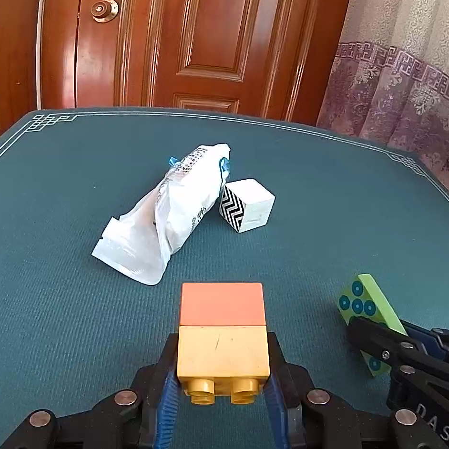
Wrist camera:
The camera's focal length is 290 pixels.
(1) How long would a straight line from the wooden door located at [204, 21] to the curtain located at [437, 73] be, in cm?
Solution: 58.0 centimetres
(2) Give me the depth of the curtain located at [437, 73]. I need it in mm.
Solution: 366 millimetres
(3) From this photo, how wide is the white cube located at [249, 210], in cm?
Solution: 4.7 centimetres
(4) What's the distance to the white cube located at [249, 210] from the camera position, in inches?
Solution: 8.8 inches
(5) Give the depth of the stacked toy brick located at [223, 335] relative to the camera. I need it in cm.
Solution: 10.1 centimetres
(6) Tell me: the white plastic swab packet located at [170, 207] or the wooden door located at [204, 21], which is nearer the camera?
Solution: The white plastic swab packet
